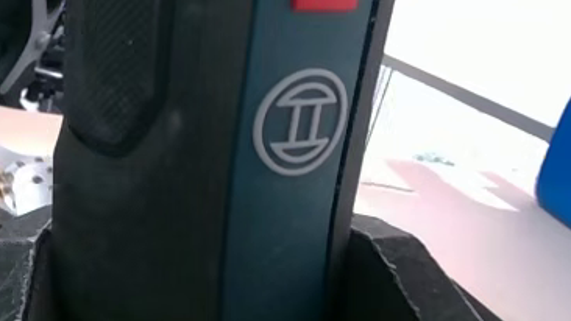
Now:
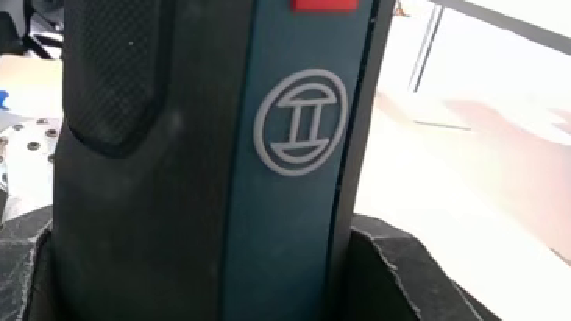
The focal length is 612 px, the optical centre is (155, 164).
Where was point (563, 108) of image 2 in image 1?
[496, 172]
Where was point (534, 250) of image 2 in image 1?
hidden
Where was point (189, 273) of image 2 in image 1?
on the gripper
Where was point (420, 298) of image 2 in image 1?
on the gripper
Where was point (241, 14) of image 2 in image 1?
on the gripper
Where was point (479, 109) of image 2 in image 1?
[421, 172]
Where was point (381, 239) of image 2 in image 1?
on the gripper
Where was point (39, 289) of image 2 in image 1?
on the gripper
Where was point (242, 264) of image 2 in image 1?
on the gripper
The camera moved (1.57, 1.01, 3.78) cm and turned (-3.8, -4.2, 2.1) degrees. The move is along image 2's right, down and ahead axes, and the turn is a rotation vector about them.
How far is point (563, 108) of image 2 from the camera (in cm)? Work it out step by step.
Same point in image 1: (496, 172)
Lens distortion: small
With the camera's turn undone = (496, 172) rotated by (3.8, 4.2, -2.1) degrees = (558, 117)
Disparity in y = 117 - 108 = 9 px, too small to triangulate
Depth: about 74.4 cm
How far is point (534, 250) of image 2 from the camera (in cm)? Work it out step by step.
Same point in image 1: hidden, so can't triangulate
Depth: about 42.2 cm
